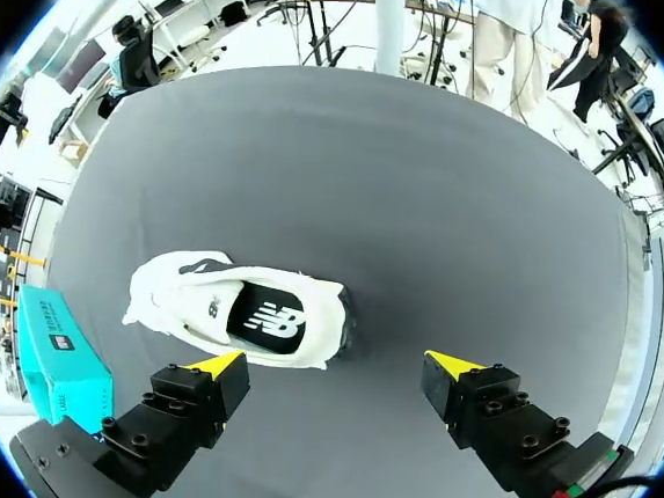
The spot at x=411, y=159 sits 29.7 cm from the camera.
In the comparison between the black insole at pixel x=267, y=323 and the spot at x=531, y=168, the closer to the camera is the black insole at pixel x=267, y=323.
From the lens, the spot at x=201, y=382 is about 6.4 cm away.
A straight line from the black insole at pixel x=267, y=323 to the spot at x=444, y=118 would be 37.0 cm long.
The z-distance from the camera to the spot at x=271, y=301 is 20.6 cm.
